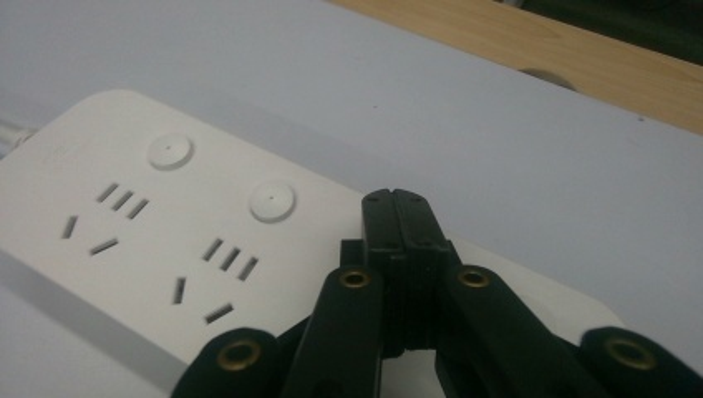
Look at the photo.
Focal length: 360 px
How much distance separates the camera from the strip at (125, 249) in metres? 0.104 meters
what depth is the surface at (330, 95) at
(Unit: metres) 0.183 meters
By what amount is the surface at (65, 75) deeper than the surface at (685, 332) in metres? 0.054 meters
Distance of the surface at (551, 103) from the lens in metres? 0.187 meters
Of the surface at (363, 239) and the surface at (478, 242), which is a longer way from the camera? the surface at (478, 242)
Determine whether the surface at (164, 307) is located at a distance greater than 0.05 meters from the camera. yep
